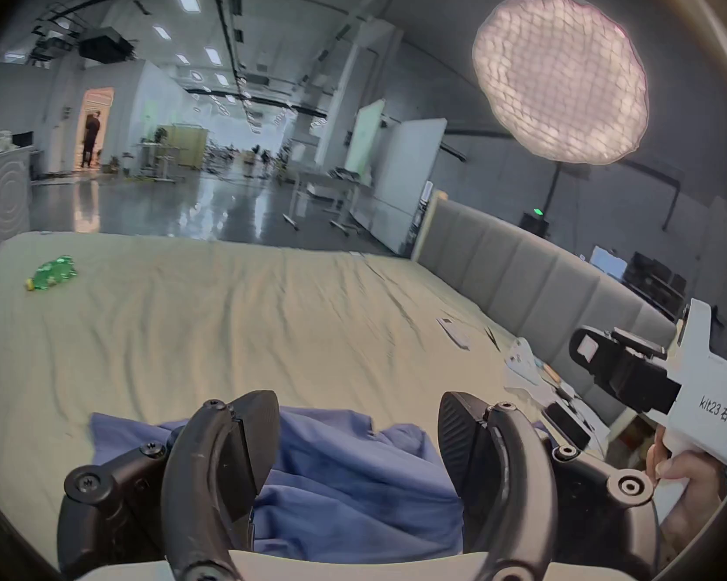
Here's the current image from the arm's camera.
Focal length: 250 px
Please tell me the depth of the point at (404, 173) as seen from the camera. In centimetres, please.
295.0 cm
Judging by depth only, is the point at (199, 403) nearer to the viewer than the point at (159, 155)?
Yes
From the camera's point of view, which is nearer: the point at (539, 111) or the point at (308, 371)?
The point at (308, 371)
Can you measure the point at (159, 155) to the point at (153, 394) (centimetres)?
593.8 cm
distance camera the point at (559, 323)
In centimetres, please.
63.6 cm
